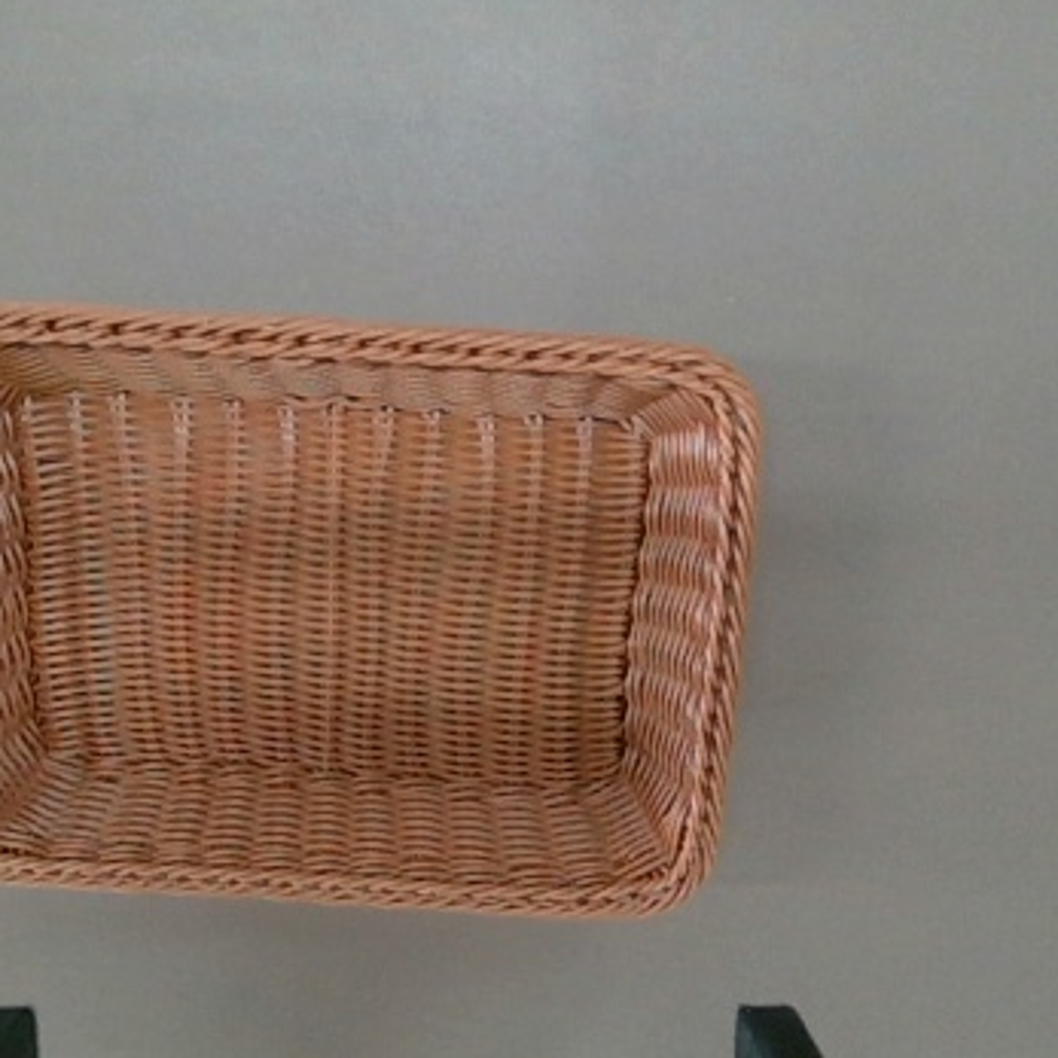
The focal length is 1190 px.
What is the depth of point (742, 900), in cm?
57.1
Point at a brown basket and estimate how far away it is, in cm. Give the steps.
Location: (318, 605)
Edge pixels: (286, 896), (322, 324)
Apparent span = √((322 − 286)² + (896 − 324)²) = 573 px
Real span ≈ 23.8 cm
Depth = focal length × real span / apparent span = 1190 × 23.8 / 573 = 49.4 cm
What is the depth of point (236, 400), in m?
0.502
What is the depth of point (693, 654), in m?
0.488
